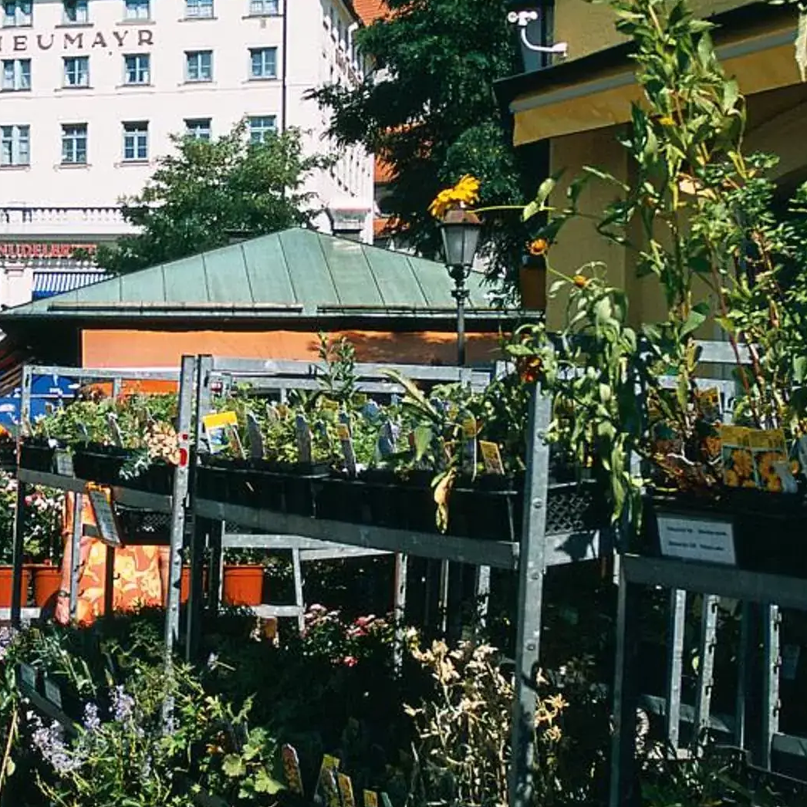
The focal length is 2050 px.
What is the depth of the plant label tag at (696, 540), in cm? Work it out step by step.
Endpoints: (657, 534), (735, 545)
Actual size ≈ 12.9 cm
Apparent size = √((735 − 657)² + (545 − 534)²) = 79 px
Depth = focal length × actual size / apparent size = 2050 × 12.9 / 79 = 334.7 cm
